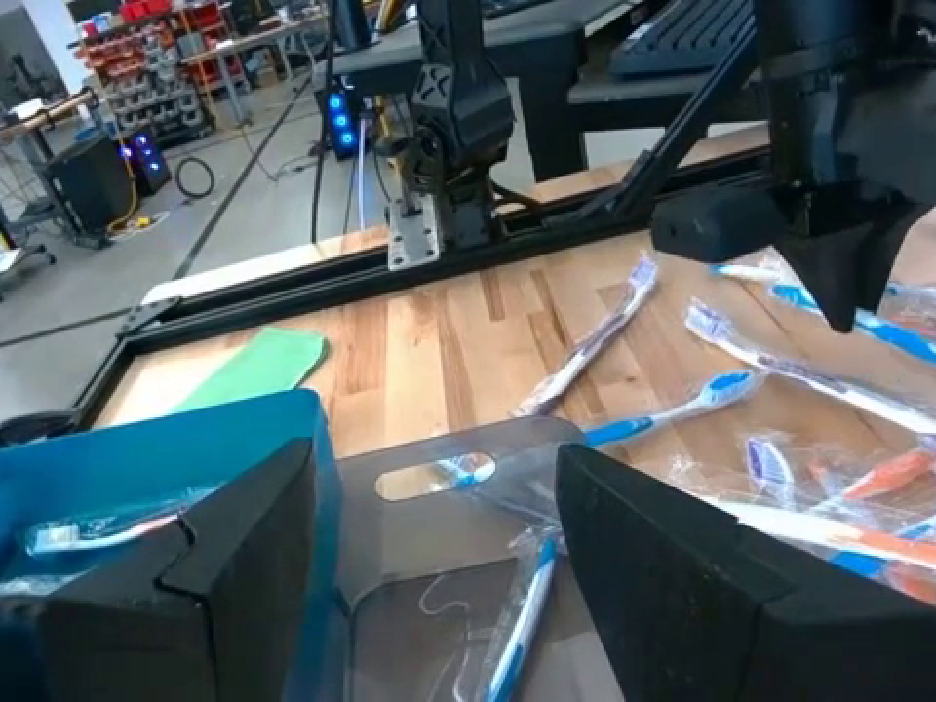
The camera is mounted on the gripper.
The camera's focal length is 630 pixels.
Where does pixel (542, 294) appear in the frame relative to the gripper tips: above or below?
above

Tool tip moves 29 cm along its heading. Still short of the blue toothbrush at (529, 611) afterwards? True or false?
false

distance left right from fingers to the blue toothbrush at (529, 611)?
5.6 cm right

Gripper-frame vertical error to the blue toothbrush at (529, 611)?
14.8 cm down

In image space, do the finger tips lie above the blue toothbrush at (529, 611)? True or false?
true

